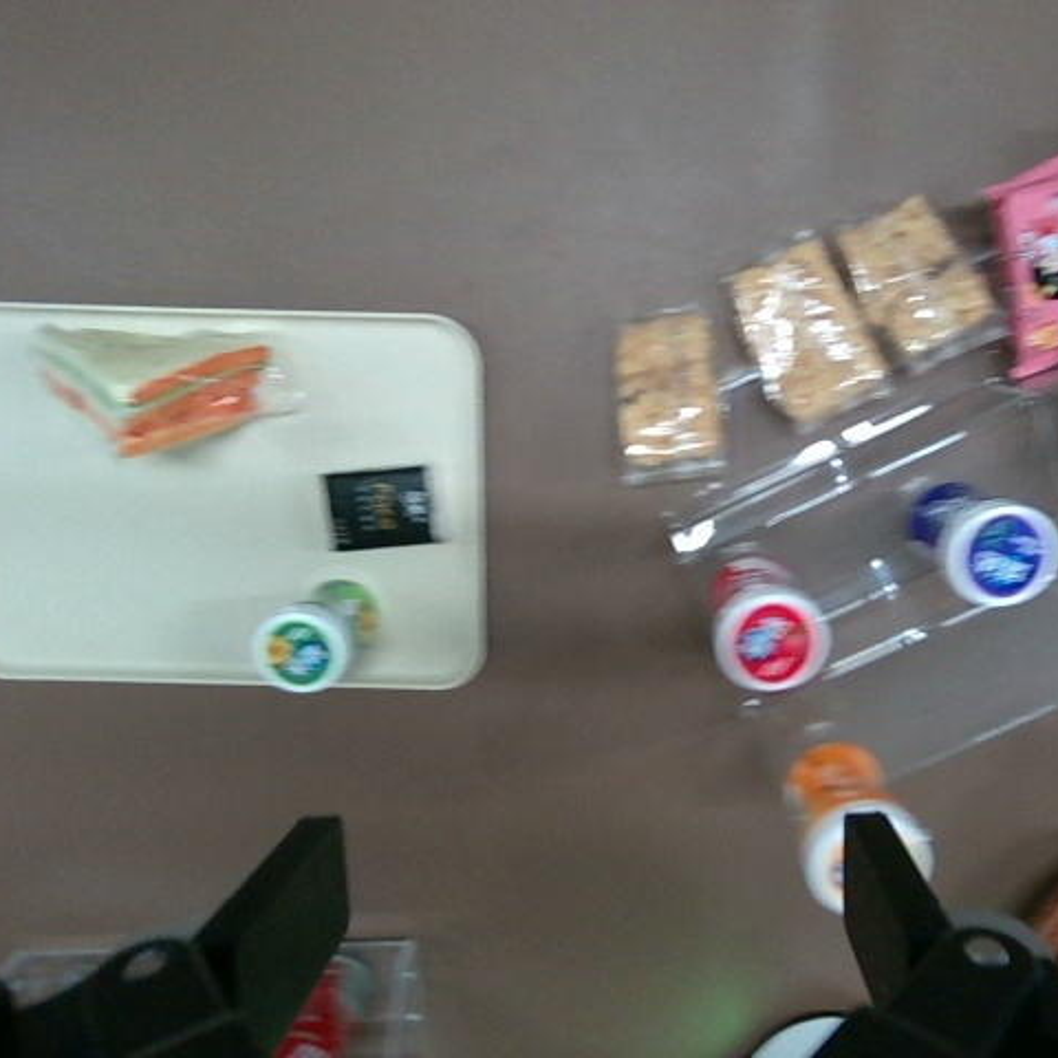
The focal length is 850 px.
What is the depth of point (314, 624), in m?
0.534
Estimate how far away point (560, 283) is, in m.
0.567
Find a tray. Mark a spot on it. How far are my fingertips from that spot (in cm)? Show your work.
Where the fingertips would meet: pixel (602, 822), depth ≈ 15.5 cm
Tray: pixel (73, 552), depth ≈ 60.0 cm
Forward = object depth - fingertip depth = 60.0 - 15.5 = 44.5 cm
Right of the fingertips ≈ -40.5 cm
Down from the fingertips ≈ -3.8 cm
Distance = √(forward² + right² + down²) = √(44.5² + (-40.5)² + (-3.8)²) = 60.3 cm
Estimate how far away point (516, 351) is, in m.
0.577
